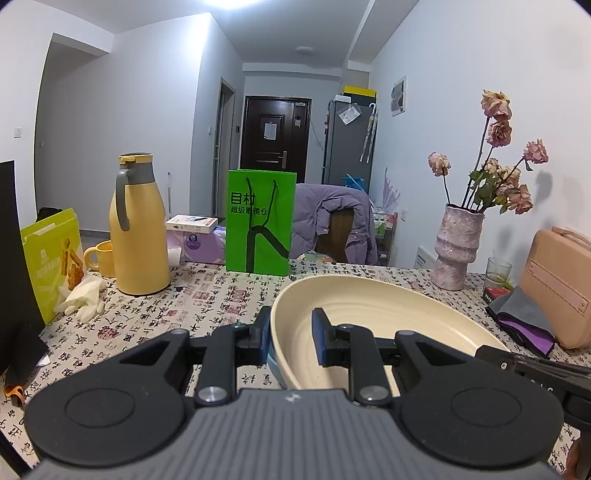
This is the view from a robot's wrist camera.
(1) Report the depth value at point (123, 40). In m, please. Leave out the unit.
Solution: 2.22
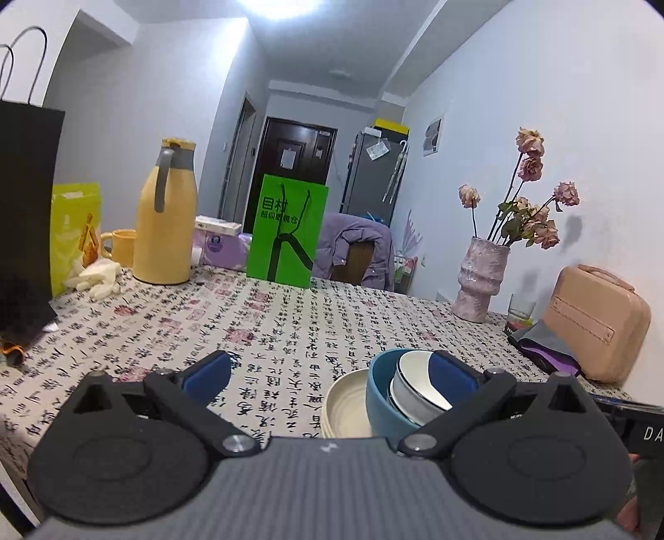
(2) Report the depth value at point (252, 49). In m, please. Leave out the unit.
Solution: 2.88
